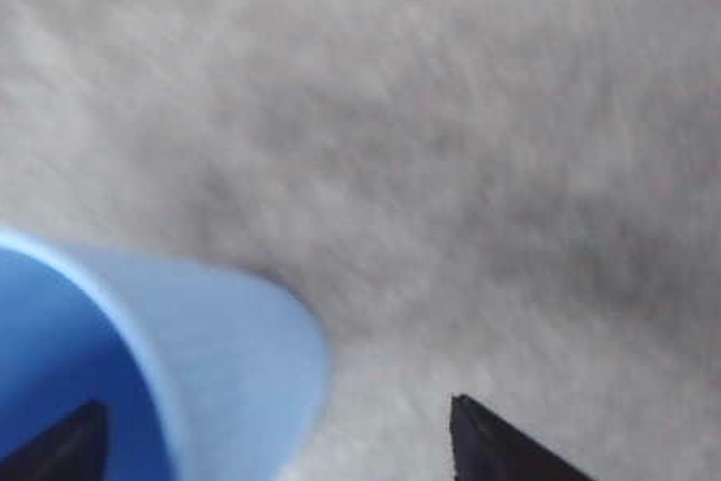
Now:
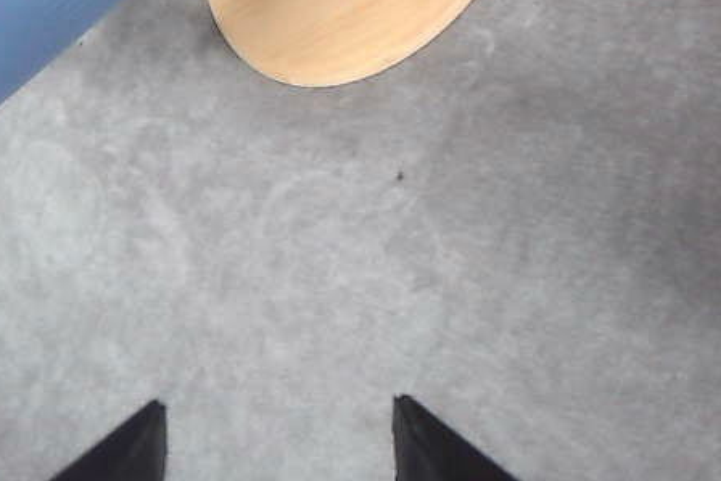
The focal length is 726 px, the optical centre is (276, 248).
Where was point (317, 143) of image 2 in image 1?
out of view
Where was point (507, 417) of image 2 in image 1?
[571, 324]
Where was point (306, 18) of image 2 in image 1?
out of view
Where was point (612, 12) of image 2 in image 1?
out of view
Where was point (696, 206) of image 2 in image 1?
out of view
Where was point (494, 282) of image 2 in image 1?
[558, 141]
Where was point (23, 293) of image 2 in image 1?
out of view
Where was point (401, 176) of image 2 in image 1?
out of view
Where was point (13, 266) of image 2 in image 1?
out of view
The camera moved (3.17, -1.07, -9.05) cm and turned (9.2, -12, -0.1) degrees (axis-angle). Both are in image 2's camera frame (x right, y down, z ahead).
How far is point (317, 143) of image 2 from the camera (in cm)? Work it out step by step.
In image 1: out of view, so can't triangulate
Depth by eye ≈ 31.1 cm
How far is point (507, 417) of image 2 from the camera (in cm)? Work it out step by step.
In image 1: (571, 324)
Lens distortion: small
Corrected for the turn = (571, 324) rotated by (-9.2, 12, 0.1) degrees = (782, 463)
Parallax in x = 782 − 507 = 275 px
Pixels from centre = 782 − 276 = 506 px
Depth = (focal length × move right − pixels from centre × move ahead) / parallax = (726 × 3.17 − 506 × (-9.05)) / 275 = (2301.42 − (-4579.3)) / 275 = 6880.72 / 275 = 25.0 cm
